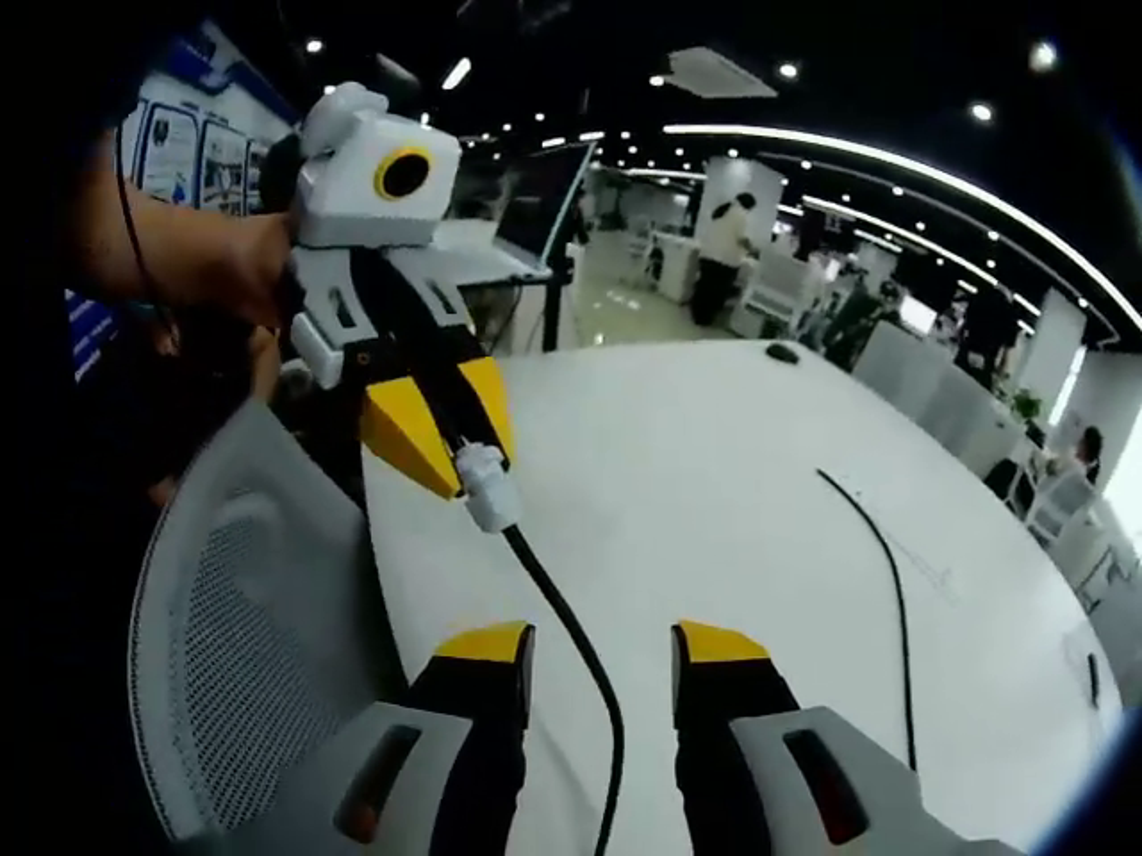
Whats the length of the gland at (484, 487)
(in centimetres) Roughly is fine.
3 centimetres
